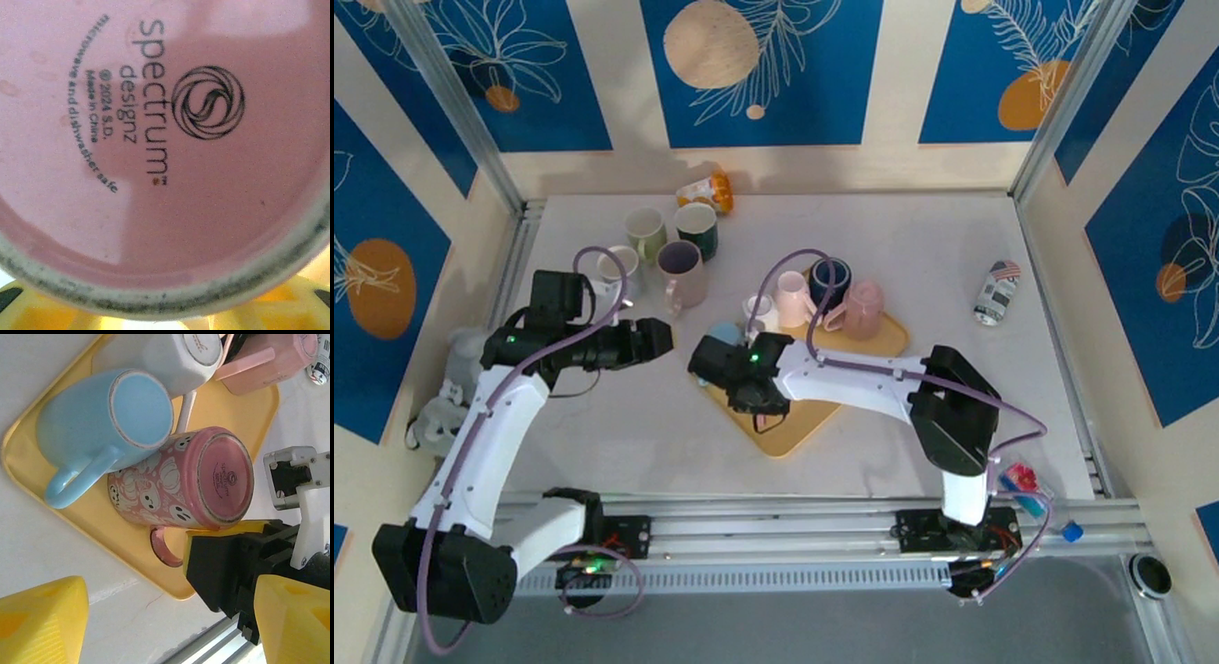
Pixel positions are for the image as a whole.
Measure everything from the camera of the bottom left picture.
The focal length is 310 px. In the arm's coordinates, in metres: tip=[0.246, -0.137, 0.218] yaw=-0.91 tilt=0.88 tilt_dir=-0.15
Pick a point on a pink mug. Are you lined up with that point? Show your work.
Pink mug: at (181, 485)
Where the gripper would land if it went straight down: (7, 542)
Error right in the image ~ 0.083 m
Error up in the image ~ 0.042 m
Image right, in the arm's axes = (cos(yaw), sin(yaw)) = (cos(-0.91), sin(-0.91)) = (0.614, -0.790)
Image up, in the arm's axes = (-sin(yaw), cos(yaw)) = (0.790, 0.614)
Move = error right * image right + error up * image up = 0.083 * (0.614, -0.790) + 0.042 * (0.790, 0.614) = (0.084, -0.040) m
Goal = tip + move = (0.246, -0.137) + (0.084, -0.040) = (0.330, -0.177) m
Distance to move = sqrt(0.084**2 + (-0.040)**2) = 0.093 m
Lined up (within 0.02 m)? 0.093 >= 0.02, so no
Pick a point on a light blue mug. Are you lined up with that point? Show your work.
Light blue mug: at (103, 423)
Where the gripper would land if it went straight down: (7, 542)
Error right in the image ~ 0.032 m
Error up in the image ~ 0.082 m
Image right, in the arm's axes = (cos(yaw), sin(yaw)) = (cos(-0.91), sin(-0.91)) = (0.614, -0.790)
Image up, in the arm's axes = (-sin(yaw), cos(yaw)) = (0.790, 0.614)
Move = error right * image right + error up * image up = 0.032 * (0.614, -0.790) + 0.082 * (0.790, 0.614) = (0.084, 0.025) m
Goal = tip + move = (0.246, -0.137) + (0.084, 0.025) = (0.330, -0.112) m
Distance to move = sqrt(0.084**2 + 0.025**2) = 0.088 m
Lined up (within 0.02 m)? 0.088 >= 0.02, so no
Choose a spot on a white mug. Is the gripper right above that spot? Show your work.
White mug: at (173, 337)
Where the gripper would land if it went straight down: (7, 542)
Error right in the image ~ 0.082 m
Error up in the image ~ 0.154 m
Image right, in the arm's axes = (cos(yaw), sin(yaw)) = (cos(-0.91), sin(-0.91)) = (0.614, -0.790)
Image up, in the arm's axes = (-sin(yaw), cos(yaw)) = (0.790, 0.614)
Move = error right * image right + error up * image up = 0.082 * (0.614, -0.790) + 0.154 * (0.790, 0.614) = (0.172, 0.030) m
Goal = tip + move = (0.246, -0.137) + (0.172, 0.030) = (0.418, -0.107) m
Distance to move = sqrt(0.172**2 + 0.030**2) = 0.175 m
Lined up (within 0.02 m)? 0.175 >= 0.02, so no
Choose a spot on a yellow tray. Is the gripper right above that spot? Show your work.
Yellow tray: at (251, 423)
Where the gripper would land if it went straight down: (7, 542)
Error right in the image ~ 0.337 m
Error up in the image ~ 0.158 m
Image right, in the arm's axes = (cos(yaw), sin(yaw)) = (cos(-0.91), sin(-0.91)) = (0.614, -0.790)
Image up, in the arm's axes = (-sin(yaw), cos(yaw)) = (0.790, 0.614)
Move = error right * image right + error up * image up = 0.337 * (0.614, -0.790) + 0.158 * (0.790, 0.614) = (0.332, -0.169) m
Goal = tip + move = (0.246, -0.137) + (0.332, -0.169) = (0.578, -0.306) m
Distance to move = sqrt(0.332**2 + (-0.169)**2) = 0.373 m
Lined up (within 0.02 m)? 0.373 >= 0.02, so no
